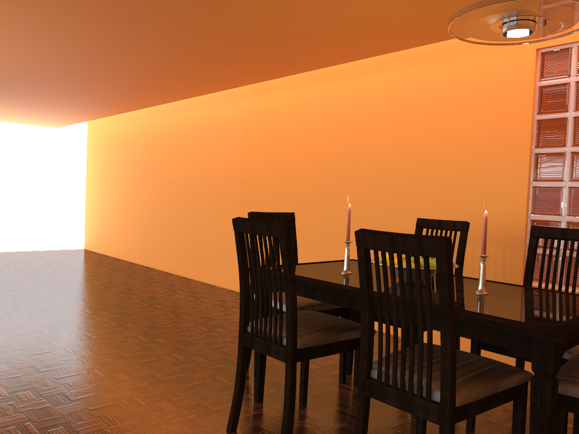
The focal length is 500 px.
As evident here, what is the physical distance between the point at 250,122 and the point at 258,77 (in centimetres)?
95

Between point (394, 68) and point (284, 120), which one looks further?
point (284, 120)

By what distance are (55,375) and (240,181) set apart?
8.31 ft

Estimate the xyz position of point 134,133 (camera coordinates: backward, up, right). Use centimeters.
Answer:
(-615, 102, -190)

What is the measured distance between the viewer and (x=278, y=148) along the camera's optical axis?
4.17 meters

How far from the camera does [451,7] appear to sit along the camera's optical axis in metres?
2.12

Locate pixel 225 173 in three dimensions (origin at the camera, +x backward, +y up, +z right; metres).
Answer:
(-4.72, 0.41, -0.60)

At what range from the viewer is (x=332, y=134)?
3719 millimetres

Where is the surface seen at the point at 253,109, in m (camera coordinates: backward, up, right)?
(-4.42, 0.94, -0.32)

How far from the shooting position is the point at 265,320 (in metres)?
1.76

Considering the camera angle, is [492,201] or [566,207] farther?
[492,201]

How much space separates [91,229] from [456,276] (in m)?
6.16

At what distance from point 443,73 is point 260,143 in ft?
5.82

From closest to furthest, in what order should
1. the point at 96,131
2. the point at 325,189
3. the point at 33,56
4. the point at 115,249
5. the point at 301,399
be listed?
the point at 301,399, the point at 33,56, the point at 325,189, the point at 115,249, the point at 96,131

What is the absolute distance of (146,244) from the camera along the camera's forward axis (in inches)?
233

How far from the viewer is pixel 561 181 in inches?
101

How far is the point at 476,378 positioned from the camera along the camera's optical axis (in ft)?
4.42

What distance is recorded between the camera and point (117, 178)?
21.4 feet

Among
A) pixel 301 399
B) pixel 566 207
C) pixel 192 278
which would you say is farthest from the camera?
pixel 192 278

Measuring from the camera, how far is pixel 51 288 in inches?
172

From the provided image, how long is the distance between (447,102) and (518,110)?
441 mm

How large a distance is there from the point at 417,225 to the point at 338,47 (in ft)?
3.49

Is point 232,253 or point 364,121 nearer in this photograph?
point 364,121
